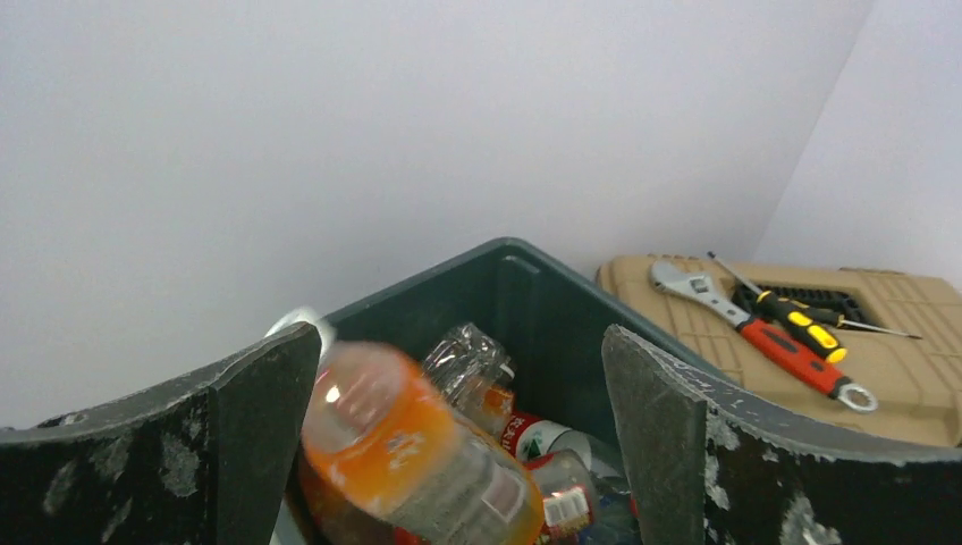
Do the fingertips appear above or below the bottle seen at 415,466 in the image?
above
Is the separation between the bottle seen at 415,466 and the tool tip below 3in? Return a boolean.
false
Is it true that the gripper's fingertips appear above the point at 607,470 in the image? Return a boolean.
true
